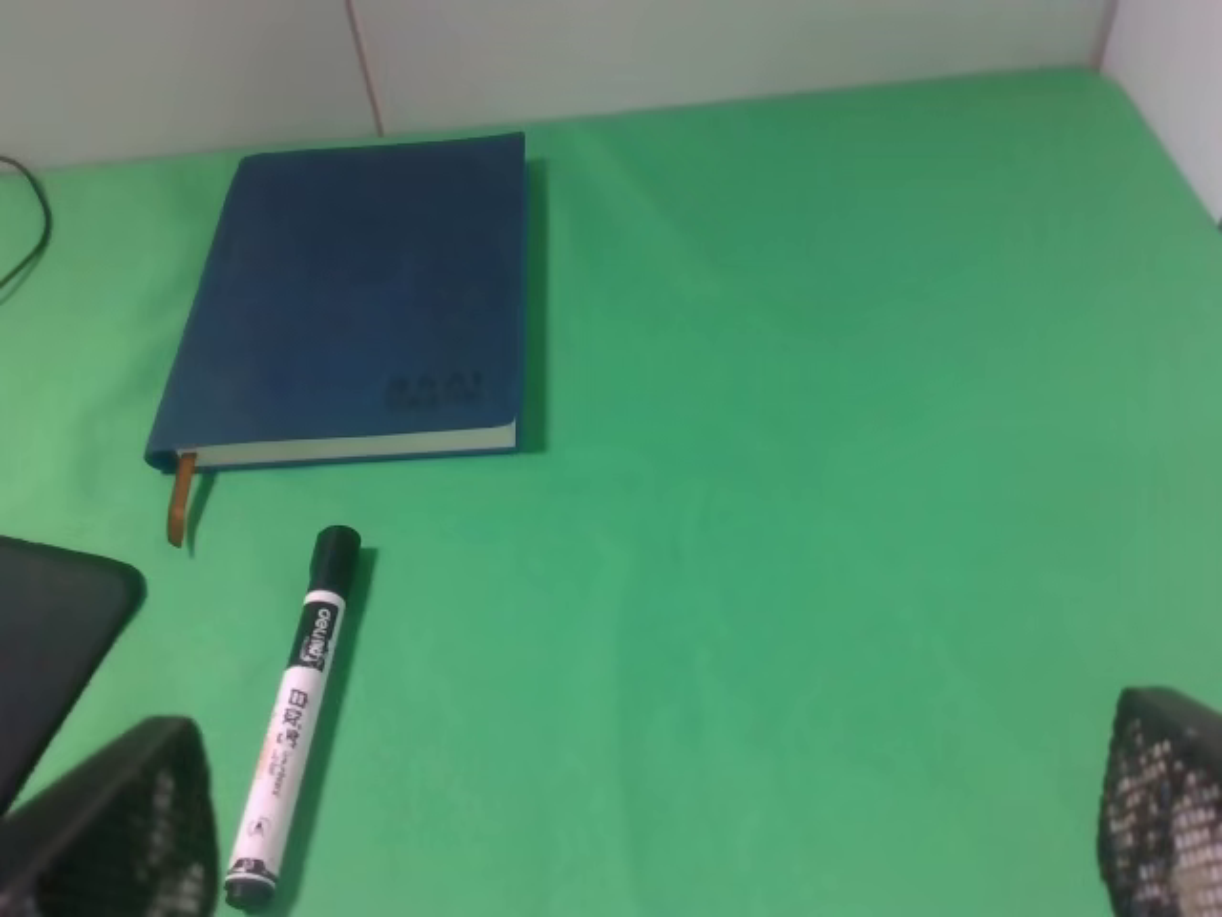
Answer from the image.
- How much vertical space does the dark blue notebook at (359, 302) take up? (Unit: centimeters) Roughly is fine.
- 2 centimeters
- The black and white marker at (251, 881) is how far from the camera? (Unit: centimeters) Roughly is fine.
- 36 centimeters
